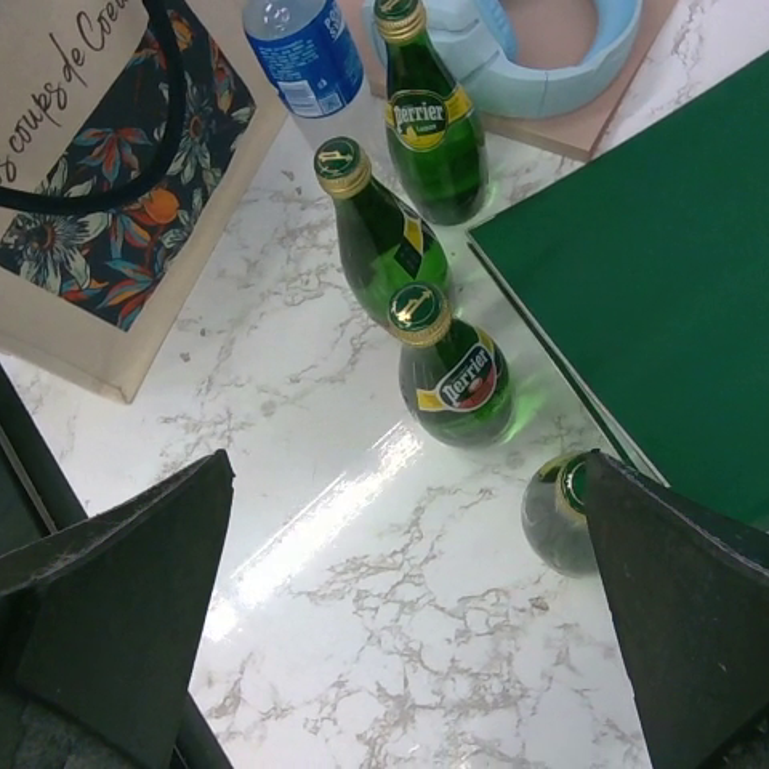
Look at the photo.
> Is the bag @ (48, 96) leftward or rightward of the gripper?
left
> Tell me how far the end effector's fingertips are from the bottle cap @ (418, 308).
5.5in
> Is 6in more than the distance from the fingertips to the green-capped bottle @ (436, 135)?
no
